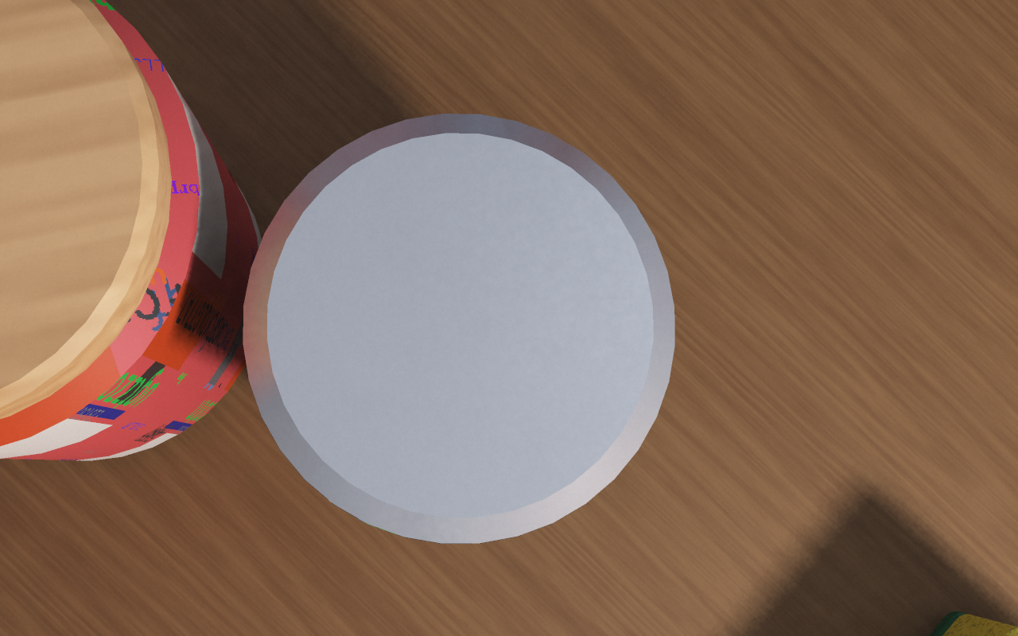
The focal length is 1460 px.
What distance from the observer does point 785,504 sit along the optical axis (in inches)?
13.46

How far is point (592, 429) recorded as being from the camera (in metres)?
0.218

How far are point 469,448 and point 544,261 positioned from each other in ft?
0.100

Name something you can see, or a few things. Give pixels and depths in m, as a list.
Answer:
- can (459,328): 0.219 m

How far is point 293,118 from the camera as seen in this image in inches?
13.54

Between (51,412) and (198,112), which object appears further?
(198,112)

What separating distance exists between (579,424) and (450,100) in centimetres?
14.7

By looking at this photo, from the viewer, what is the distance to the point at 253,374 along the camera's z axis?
8.63 inches

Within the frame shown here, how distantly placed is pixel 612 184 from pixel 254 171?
0.139m

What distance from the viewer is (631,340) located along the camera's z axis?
0.220 metres

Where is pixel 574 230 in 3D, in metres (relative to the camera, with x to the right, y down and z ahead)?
(0.010, -0.013, 0.221)

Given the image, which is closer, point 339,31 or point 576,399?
point 576,399

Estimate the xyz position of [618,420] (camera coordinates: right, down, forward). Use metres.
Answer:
(0.016, 0.015, 0.219)

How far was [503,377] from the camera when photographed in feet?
0.716

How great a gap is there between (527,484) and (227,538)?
136 mm

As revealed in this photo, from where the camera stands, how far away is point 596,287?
0.221 meters

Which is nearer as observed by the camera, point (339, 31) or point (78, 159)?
point (78, 159)

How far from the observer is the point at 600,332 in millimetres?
220
